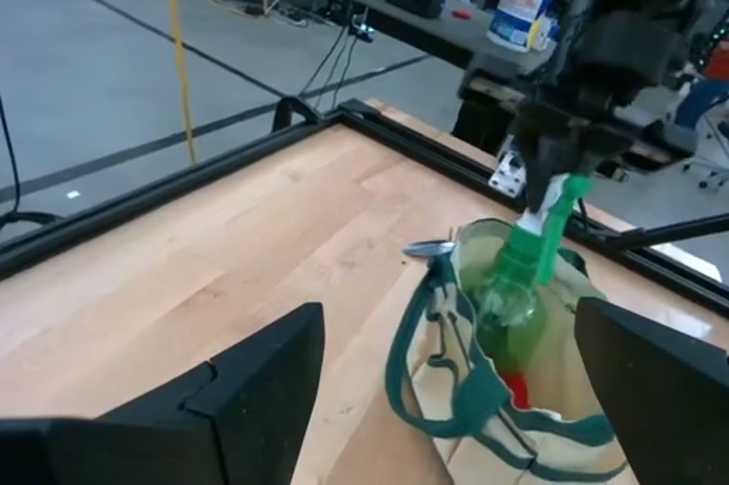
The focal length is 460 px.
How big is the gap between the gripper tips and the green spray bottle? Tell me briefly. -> Close to 264 mm.
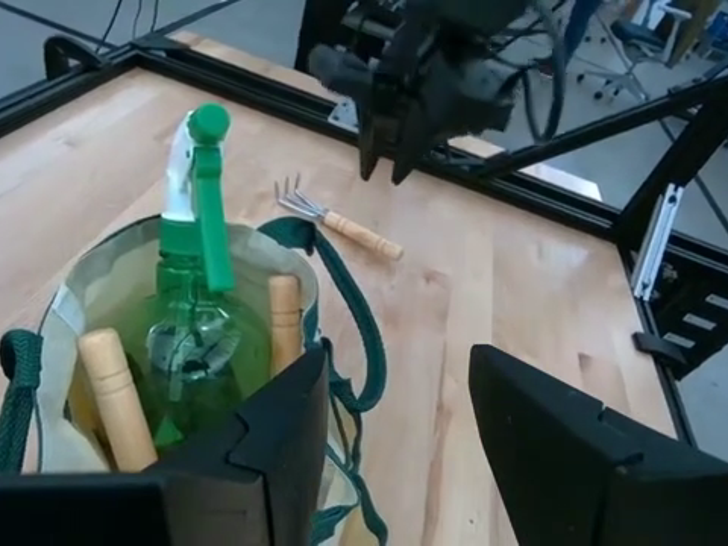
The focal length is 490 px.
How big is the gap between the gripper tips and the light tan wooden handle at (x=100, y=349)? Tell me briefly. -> Close to 165 mm.
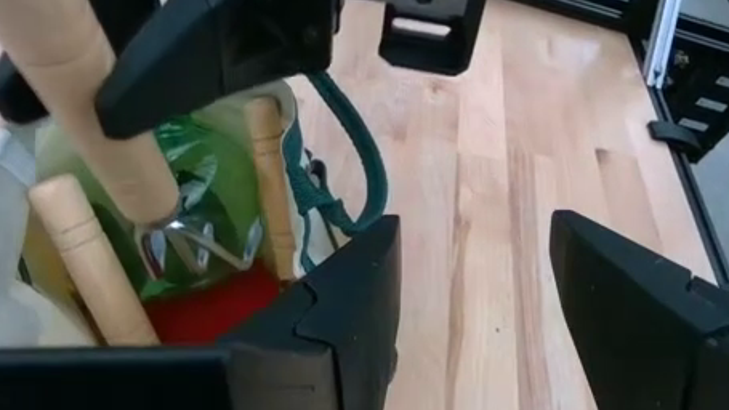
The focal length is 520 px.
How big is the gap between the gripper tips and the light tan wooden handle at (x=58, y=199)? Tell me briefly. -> Close to 181 mm.
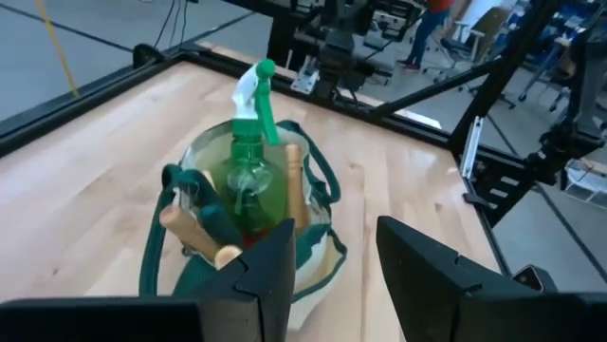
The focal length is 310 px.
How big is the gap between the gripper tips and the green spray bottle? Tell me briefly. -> Close to 218 mm.
